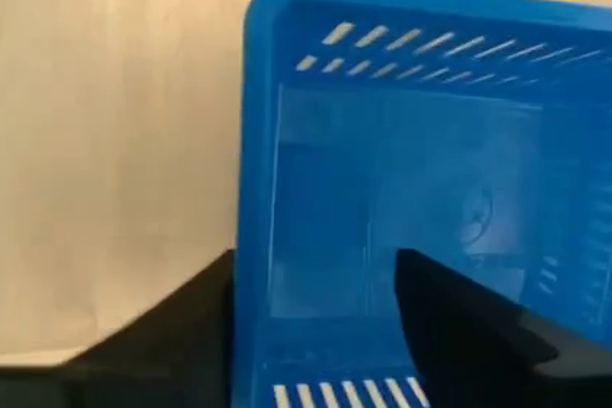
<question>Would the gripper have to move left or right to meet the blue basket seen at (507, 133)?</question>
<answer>right</answer>
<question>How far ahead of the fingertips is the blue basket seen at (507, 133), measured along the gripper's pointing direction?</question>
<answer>~4.0cm</answer>
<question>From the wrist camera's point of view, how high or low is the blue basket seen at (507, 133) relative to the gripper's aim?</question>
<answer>2.1cm up</answer>
